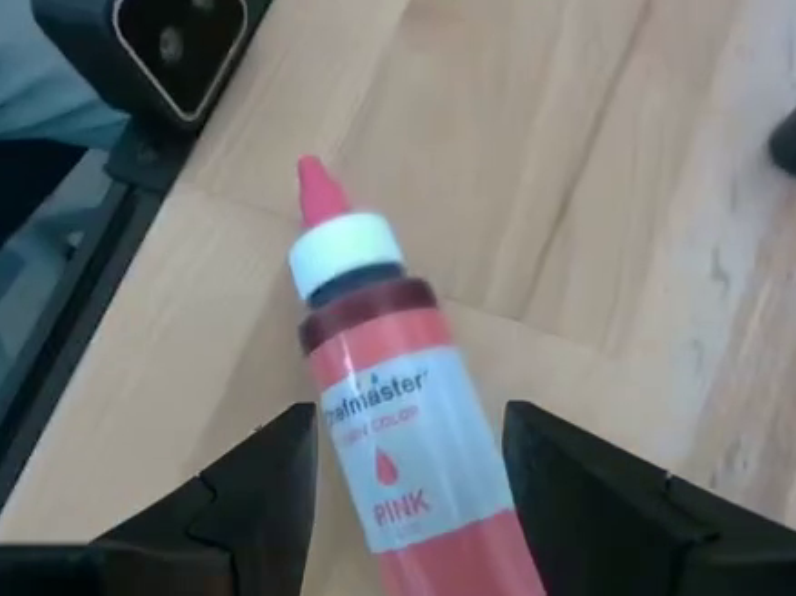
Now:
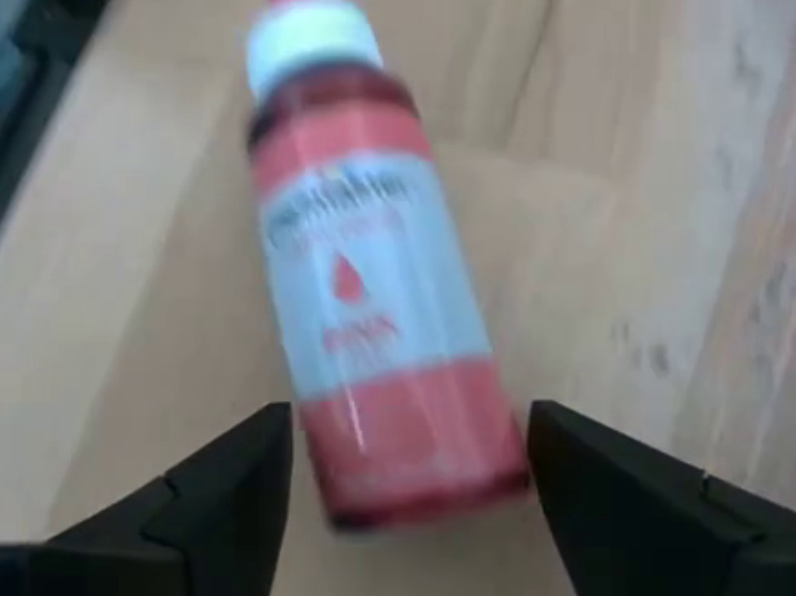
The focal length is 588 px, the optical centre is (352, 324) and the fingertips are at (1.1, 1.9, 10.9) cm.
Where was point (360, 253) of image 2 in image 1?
[394, 445]
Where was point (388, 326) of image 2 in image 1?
[420, 505]
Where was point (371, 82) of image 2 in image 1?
[399, 291]
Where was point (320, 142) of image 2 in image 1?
[358, 347]
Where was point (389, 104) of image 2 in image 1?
[415, 308]
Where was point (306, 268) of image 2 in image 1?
[356, 454]
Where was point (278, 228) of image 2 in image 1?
[334, 421]
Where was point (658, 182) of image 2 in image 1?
[644, 364]
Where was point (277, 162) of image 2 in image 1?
[326, 359]
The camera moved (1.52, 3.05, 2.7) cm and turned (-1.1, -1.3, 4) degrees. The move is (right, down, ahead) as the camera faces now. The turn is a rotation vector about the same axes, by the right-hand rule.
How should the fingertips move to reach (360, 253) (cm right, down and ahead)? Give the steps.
Match in image 1: (394, 445)
Lens distortion: small
With the camera's turn undone = (394, 445) rotated by (1.1, 1.3, -4) degrees = (415, 430)
Parallax in y = 430 - 253 = 177 px
Pixels from centre = 430 - 324 = 106 px
Depth = (focal length × move down - pixels from centre × move ahead) / parallax = (588 × 3.05 - 106 × 2.7) / 177 = (1793.4 - 286.2) / 177 = 1507.2 / 177 = 8.5 cm
Right of the camera = (x - centre x) × depth / focal length = (360 - 352) × 8.5 / 588 = 0.1 cm
Down from the camera = (y - centre y) × depth / focal length = (253 - 324) × 8.5 / 588 = -1.0 cm
Offset = (right, down, depth) - fingertips = (0.1, -1.0, 8.5) - (1.1, 1.9, 10.9) = (-1.0, -2.9, -2.4) cm
Is that point where the fingertips would close? no
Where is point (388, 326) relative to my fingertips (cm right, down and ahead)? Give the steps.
Match in image 1: (420, 505)
Lens distortion: small
With the camera's turn undone = (420, 505) rotated by (1.1, 1.3, -4) degrees = (445, 488)
Parallax in y = 488 - 326 = 162 px
Pixels from centre = 488 - 324 = 164 px
Depth = (focal length × move down - pixels from centre × move ahead) / parallax = (588 × 3.05 - 164 × 2.7) / 162 = (1793.4 - 442.8) / 162 = 1350.6 / 162 = 8.3 cm
Right of the camera = (x - centre x) × depth / focal length = (388 - 352) × 8.3 / 588 = 0.5 cm
Down from the camera = (y - centre y) × depth / focal length = (326 - 324) × 8.3 / 588 = 0.0 cm
Offset = (right, down, depth) - fingertips = (0.5, 0.0, 8.3) - (1.1, 1.9, 10.9) = (-0.6, -1.9, -2.6) cm
Is that point where the fingertips would close? no
